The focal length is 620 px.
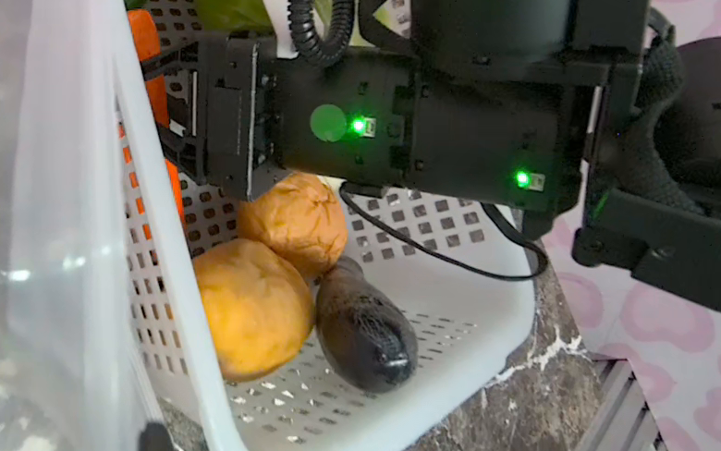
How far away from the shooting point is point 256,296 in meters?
0.294

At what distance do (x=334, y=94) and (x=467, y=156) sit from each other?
2.12 inches

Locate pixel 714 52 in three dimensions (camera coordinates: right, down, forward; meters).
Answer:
(0.109, -0.056, 0.252)

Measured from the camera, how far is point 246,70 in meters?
0.248

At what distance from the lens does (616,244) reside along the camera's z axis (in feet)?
0.798

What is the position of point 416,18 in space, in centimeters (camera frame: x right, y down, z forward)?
(2.0, -7.0, 23.7)

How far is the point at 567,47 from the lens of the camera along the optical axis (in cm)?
23.0

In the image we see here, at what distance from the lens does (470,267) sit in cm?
43.9

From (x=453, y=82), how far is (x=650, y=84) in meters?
0.058

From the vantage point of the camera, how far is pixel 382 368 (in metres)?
0.325

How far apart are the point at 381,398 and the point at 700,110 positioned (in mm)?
180

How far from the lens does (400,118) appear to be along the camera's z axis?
26.6 cm

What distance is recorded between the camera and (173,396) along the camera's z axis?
10.52 inches

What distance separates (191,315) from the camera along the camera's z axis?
22.8cm

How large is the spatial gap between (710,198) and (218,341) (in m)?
0.173

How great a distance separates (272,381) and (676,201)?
0.661ft

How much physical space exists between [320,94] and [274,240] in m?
0.105

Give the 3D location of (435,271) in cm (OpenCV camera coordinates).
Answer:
(4.2, 2.5, 45.2)
